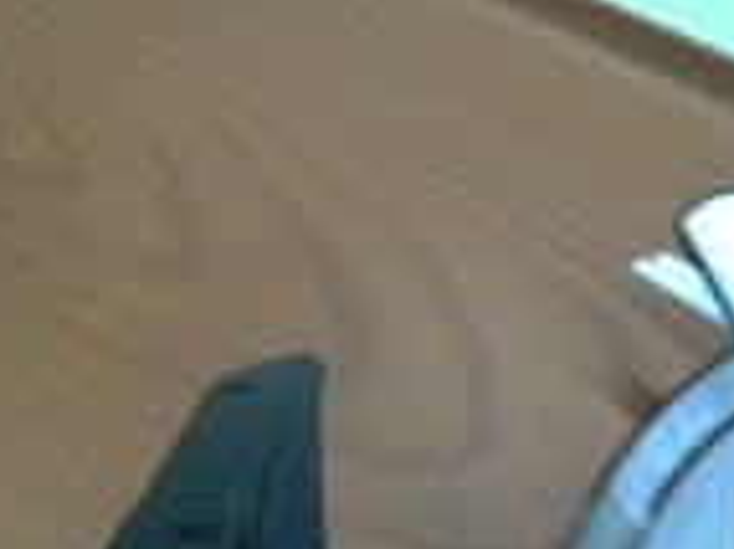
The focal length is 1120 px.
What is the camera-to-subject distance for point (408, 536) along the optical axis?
232mm

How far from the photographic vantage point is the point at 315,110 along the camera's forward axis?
1.077ft

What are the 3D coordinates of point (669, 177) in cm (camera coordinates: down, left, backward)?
(-2.5, -8.0, -29.4)

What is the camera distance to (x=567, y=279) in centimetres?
27.4

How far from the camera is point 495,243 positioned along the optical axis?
11.23 inches

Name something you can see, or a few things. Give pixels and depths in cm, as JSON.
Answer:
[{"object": "tray", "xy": [346, 166], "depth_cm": 31.0}]

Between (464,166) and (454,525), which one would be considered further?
(464,166)

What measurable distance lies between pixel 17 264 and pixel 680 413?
17.8 centimetres

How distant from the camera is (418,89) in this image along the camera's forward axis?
1.076ft

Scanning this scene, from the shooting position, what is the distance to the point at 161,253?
0.977 feet

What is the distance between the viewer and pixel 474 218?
0.292 m

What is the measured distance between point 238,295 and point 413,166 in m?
0.061

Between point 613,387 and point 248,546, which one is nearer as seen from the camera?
point 248,546

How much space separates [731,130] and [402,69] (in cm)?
9.6

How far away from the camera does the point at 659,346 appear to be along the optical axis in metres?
0.257

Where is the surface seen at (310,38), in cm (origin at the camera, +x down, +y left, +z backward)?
(-7.0, 1.6, -35.0)

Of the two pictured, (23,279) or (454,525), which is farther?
(23,279)

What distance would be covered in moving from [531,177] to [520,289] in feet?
0.130
